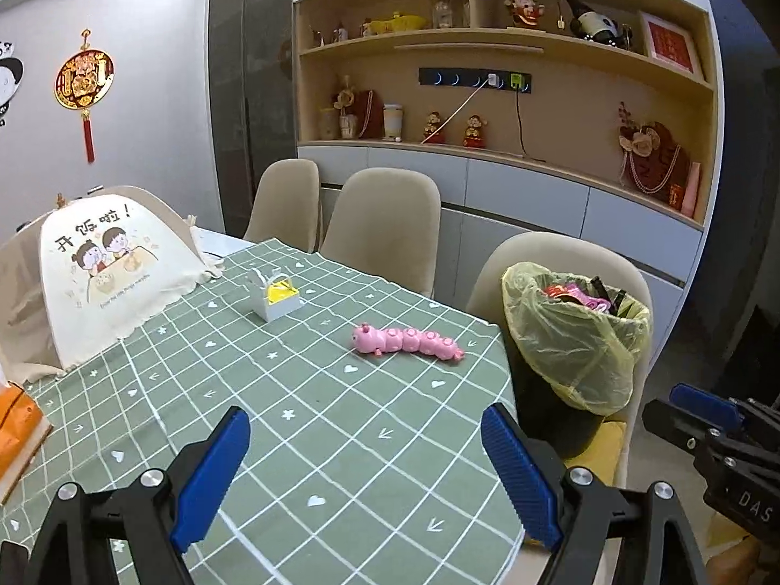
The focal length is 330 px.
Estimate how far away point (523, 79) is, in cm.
86.3
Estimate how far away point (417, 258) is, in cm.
104.8
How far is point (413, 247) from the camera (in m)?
1.047
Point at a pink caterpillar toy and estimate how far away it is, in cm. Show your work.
Location: (368, 339)
Opposite edges: (352, 337), (461, 349)
Size in the image = sqrt((461 - 352)^2 + (349 - 337)^2) = 110 px
Real size: about 14.2 cm
Depth = focal length * real size / size in the image = 330 * 14.2 / 110 = 42.6 cm
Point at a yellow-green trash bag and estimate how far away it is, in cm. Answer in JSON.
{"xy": [586, 351], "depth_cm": 35.9}
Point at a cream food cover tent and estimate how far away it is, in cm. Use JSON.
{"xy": [97, 266], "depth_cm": 44.3}
